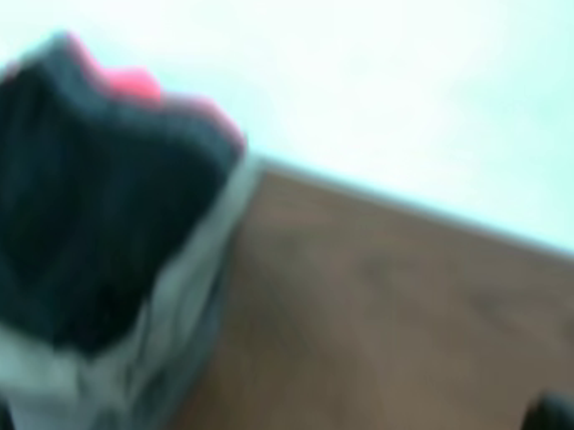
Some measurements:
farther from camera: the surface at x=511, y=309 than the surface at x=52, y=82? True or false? true
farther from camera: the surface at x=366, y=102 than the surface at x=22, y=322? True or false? true
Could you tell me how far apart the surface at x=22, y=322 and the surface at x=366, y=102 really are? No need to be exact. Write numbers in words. thirty-four centimetres
